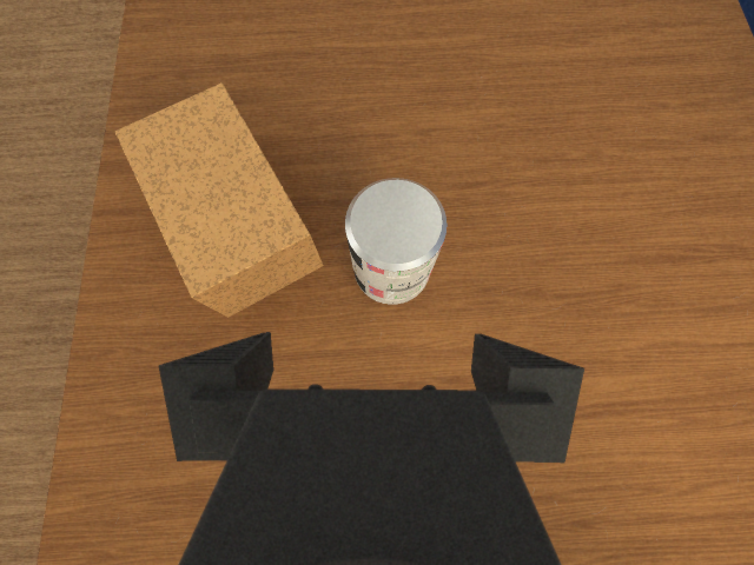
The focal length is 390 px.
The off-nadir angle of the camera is 16 deg.
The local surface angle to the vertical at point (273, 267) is 0 deg.
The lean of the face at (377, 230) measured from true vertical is 90 deg.
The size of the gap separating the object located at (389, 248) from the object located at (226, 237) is 3.0cm.
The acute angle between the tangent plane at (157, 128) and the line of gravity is 90 deg.
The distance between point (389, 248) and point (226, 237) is 13.5cm.
